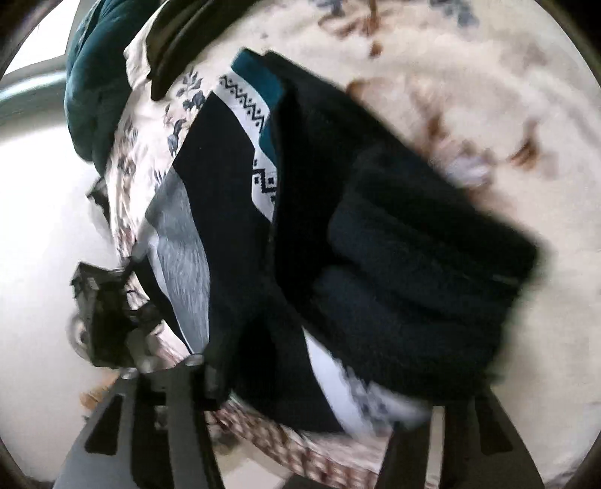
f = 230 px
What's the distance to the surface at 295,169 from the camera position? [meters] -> 0.111 meters.
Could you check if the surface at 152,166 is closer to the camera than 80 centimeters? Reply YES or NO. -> YES.
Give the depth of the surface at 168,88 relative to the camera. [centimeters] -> 24.6 centimeters.
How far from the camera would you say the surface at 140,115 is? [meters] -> 0.327 meters.
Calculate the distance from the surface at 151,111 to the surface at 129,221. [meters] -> 0.311 meters.
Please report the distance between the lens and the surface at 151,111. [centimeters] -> 29.0 centimeters.
